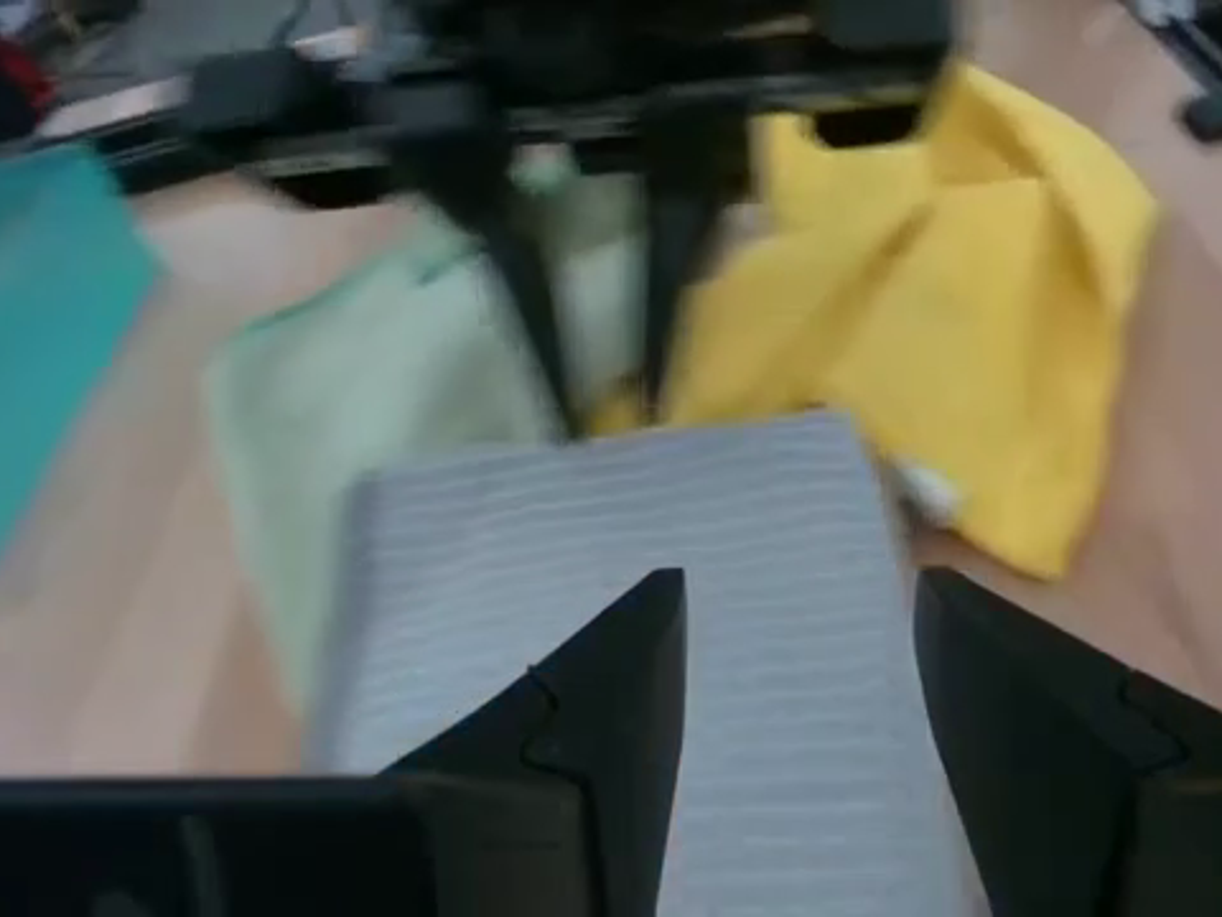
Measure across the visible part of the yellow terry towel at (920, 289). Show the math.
Physical span ≈ 13.2 cm
Opposite edges: (772, 232), (1119, 366)
Apparent span = √((1119 - 772)² + (366 - 232)²) = 372 px
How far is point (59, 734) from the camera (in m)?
0.280
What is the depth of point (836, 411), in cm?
25.1
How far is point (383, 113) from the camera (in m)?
0.183
